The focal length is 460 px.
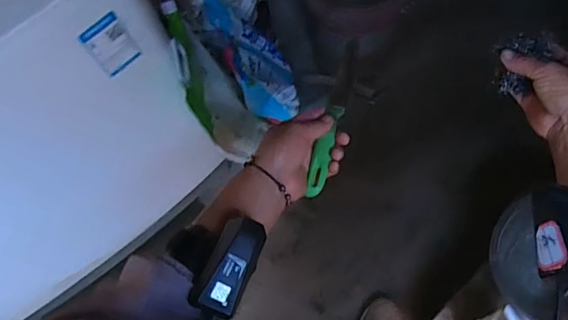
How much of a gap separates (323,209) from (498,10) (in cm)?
81.5

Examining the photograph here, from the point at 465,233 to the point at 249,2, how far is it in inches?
31.58

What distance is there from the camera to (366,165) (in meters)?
1.37

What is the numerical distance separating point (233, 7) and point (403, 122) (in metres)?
0.61

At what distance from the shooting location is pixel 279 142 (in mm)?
433

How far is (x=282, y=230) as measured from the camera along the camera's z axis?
1.33 metres

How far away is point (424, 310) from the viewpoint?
1148 mm

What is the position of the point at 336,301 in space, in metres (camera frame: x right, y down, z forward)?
(0.148, 0.390, 1.249)

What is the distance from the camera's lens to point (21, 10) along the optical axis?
63.7 centimetres

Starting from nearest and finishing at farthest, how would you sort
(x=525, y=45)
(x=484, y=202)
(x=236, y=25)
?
(x=525, y=45), (x=236, y=25), (x=484, y=202)

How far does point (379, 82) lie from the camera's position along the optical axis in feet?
4.54

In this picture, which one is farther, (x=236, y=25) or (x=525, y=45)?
(x=236, y=25)

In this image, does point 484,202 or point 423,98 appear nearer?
point 484,202

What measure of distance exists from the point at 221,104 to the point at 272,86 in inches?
4.98

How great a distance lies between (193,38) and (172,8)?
0.18m

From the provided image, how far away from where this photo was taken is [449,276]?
3.809 feet

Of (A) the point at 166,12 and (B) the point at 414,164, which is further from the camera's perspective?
(B) the point at 414,164

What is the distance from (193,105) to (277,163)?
0.47m

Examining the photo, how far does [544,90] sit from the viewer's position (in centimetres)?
39.5

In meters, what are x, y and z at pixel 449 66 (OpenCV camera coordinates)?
(0.473, -0.266, 1.263)

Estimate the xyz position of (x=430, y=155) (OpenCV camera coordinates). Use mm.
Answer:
(426, -12, 1282)

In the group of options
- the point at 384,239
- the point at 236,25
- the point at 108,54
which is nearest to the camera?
the point at 108,54

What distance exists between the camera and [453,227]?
120.2cm
